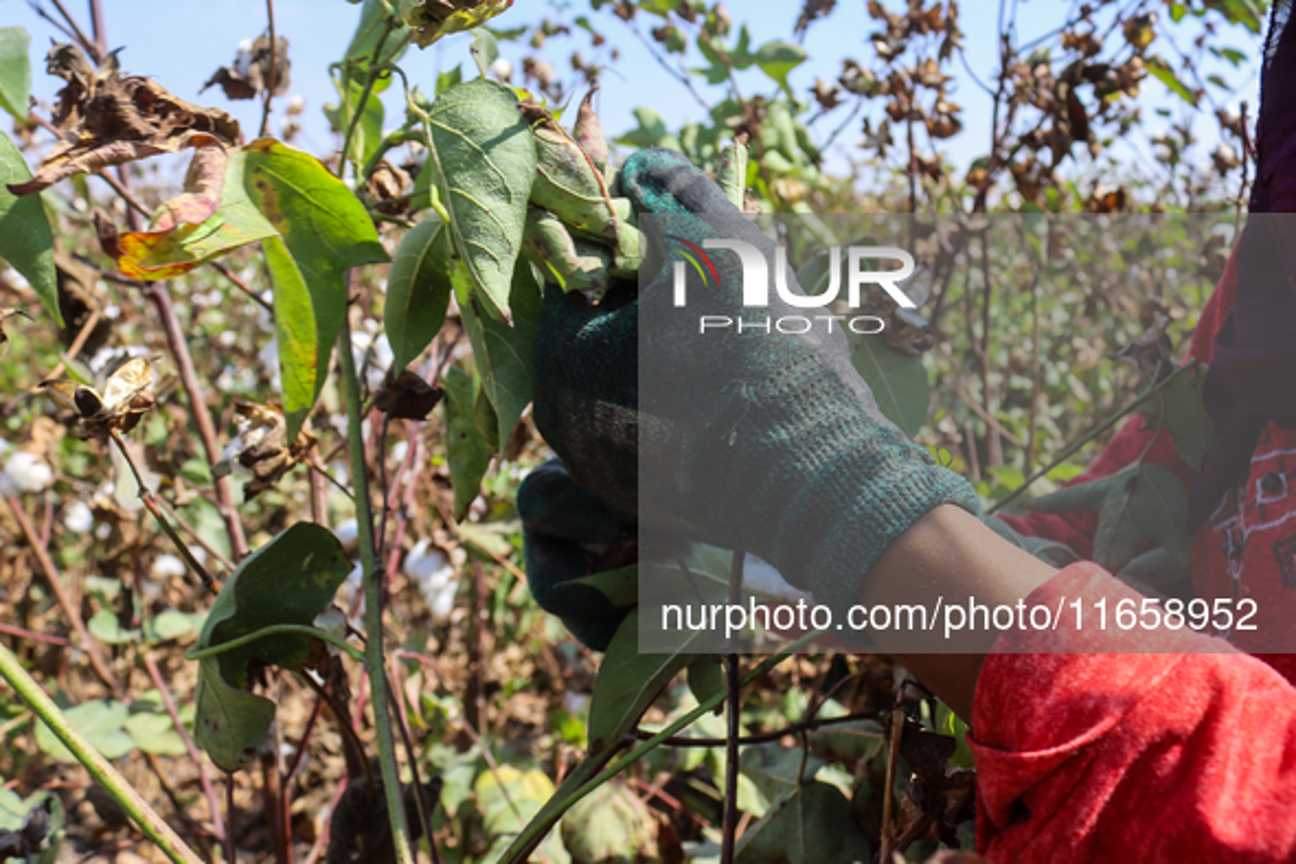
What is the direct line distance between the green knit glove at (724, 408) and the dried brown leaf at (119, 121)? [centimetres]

23.0 centimeters

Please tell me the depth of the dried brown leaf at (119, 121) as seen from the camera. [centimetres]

45.0 centimeters

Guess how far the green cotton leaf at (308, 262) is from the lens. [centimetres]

48.0 centimeters

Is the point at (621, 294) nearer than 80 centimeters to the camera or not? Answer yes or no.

yes

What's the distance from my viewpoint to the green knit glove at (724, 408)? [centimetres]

48.7 centimeters

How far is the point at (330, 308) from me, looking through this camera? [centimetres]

48.4 centimeters

